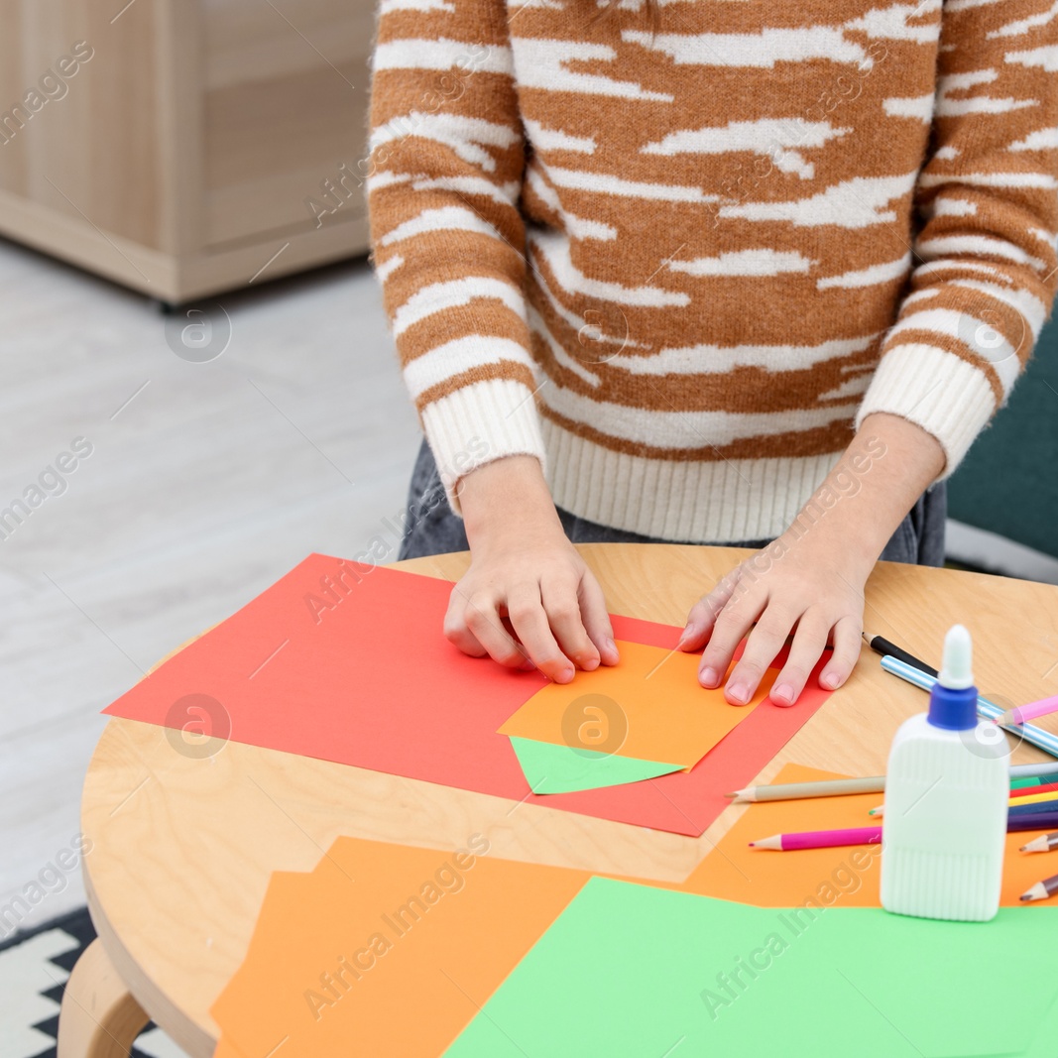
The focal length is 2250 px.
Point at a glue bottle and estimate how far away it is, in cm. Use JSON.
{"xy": [946, 803], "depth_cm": 100.7}
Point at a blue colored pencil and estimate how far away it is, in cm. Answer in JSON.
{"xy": [1023, 732], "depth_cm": 117.1}
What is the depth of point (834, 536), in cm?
131.3
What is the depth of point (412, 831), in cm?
107.7
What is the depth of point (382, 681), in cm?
119.7
